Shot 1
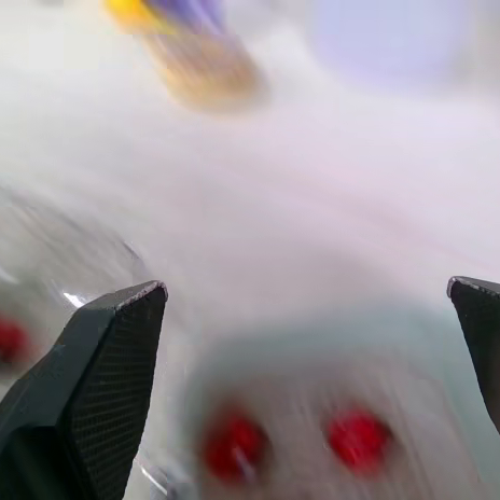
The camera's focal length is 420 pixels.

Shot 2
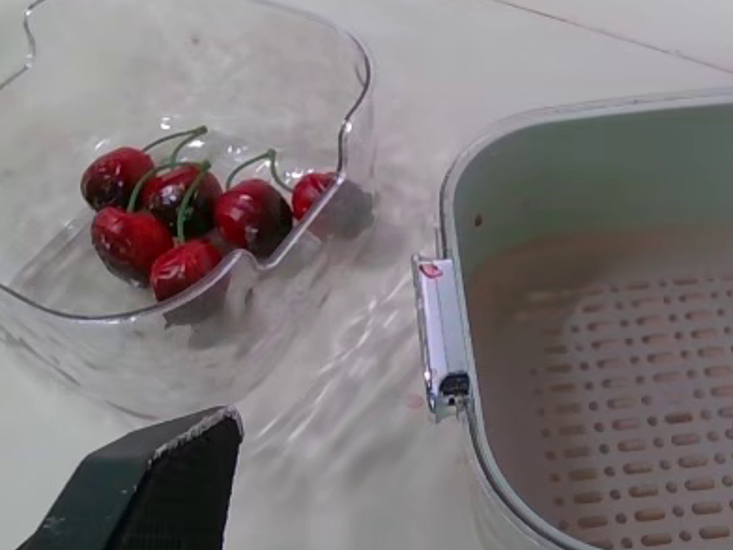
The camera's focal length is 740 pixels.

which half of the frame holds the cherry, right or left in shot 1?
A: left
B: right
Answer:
B: right
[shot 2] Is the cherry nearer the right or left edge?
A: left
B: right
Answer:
A: left
